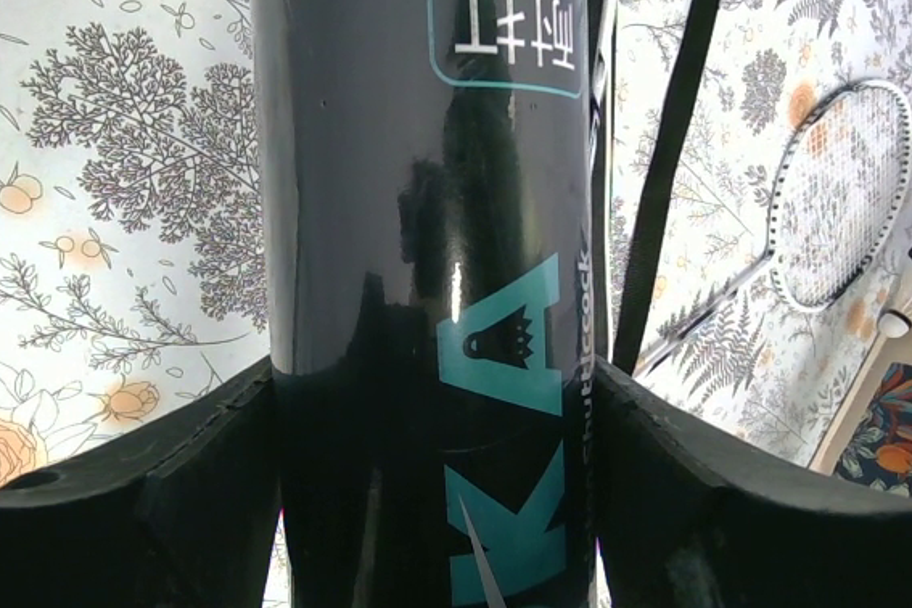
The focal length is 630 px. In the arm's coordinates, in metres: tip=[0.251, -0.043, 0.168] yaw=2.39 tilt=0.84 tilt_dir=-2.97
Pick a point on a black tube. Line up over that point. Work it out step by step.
Black tube: at (427, 179)
Going straight down, the gripper lands at: (436, 367)
Gap right in the picture ≈ -0.026 m
Gap up in the picture ≈ 0.047 m
Picture right, in the arm's axes = (cos(yaw), sin(yaw)) = (cos(2.39), sin(2.39)) = (-0.731, 0.683)
Picture up, in the arm's axes = (-sin(yaw), cos(yaw)) = (-0.683, -0.731)
Move = gap right · picture right + gap up · picture up = -0.026 · (-0.731, 0.683) + 0.047 · (-0.683, -0.731) = (-0.013, -0.052) m
Target = tip + move = (0.251, -0.043) + (-0.013, -0.052) = (0.238, -0.095) m
Length of the move = √((-0.013)² + (-0.052)²) = 0.054 m
Lined up before moving (within 0.02 m)? 0.054 ≥ 0.02, so no
